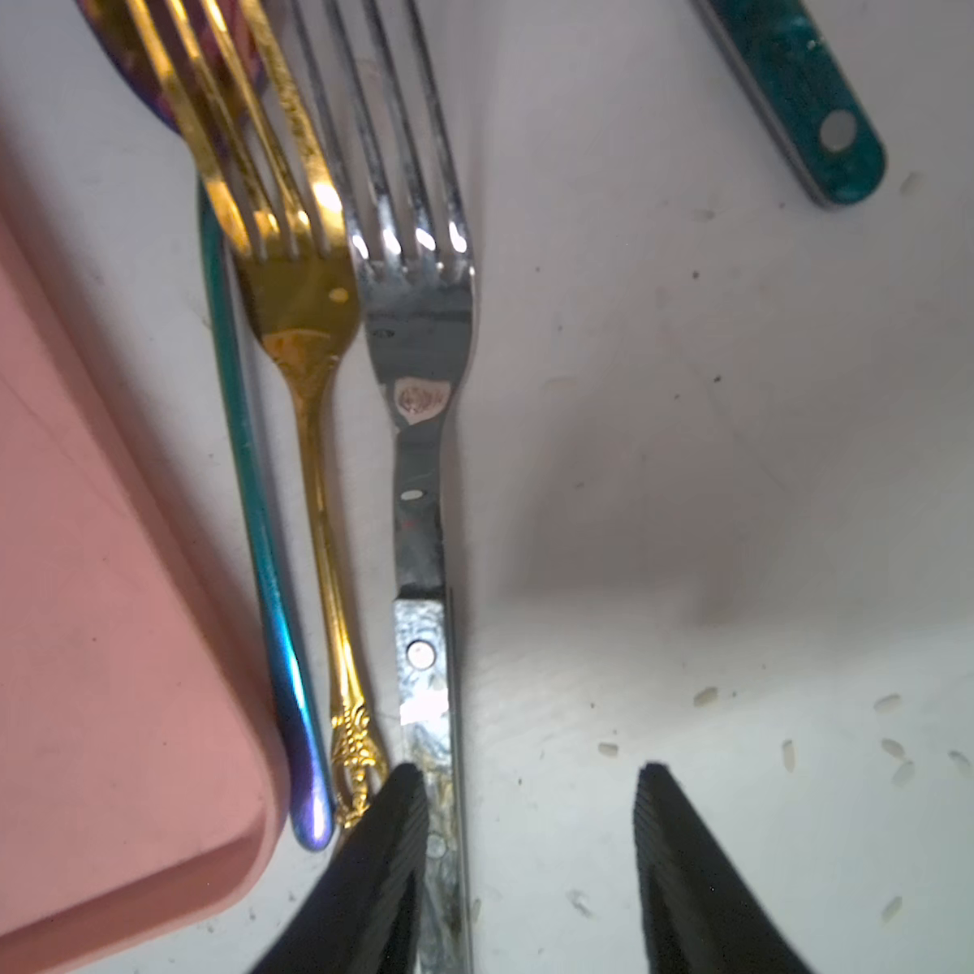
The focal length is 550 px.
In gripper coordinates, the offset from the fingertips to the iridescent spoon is 6 cm to the left, 4 cm down and 3 cm forward.
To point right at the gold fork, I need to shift 5 cm to the left and 7 cm up.
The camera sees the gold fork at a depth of 11 cm.
